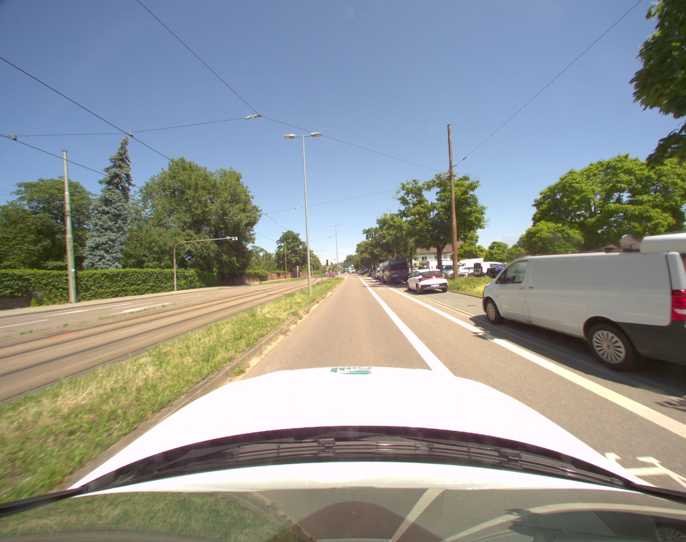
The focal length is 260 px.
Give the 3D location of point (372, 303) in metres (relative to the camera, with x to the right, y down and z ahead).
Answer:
(1.15, 1.58, 11.91)

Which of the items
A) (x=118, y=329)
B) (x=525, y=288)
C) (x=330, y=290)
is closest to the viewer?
(x=525, y=288)

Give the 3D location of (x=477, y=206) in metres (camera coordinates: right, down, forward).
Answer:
(8.84, -4.23, 17.55)

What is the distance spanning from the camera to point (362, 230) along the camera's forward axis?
60979 millimetres

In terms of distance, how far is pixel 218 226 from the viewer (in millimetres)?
33467

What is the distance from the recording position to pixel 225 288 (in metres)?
35.2

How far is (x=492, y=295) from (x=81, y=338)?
469 inches

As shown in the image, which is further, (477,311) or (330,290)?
(330,290)

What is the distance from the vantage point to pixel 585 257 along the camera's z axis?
4.16 metres

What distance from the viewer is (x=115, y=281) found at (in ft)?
71.4

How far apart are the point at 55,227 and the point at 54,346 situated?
94.0 feet

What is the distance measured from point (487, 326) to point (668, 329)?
3769 mm

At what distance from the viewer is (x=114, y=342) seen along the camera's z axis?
6.86 m

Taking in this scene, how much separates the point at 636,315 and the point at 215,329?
8.15 metres

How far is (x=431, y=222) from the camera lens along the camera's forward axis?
763 inches

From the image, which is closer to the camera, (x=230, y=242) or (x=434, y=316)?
(x=434, y=316)

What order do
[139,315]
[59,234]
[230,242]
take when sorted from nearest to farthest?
[139,315] < [59,234] < [230,242]

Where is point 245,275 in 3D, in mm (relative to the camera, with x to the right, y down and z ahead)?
(-19283, 1127, 48247)

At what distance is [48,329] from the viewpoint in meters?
9.24

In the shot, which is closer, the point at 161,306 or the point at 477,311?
the point at 477,311

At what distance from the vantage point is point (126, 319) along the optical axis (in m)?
11.1

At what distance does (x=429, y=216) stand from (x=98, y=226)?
28.8 meters

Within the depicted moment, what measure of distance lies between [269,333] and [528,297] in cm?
576
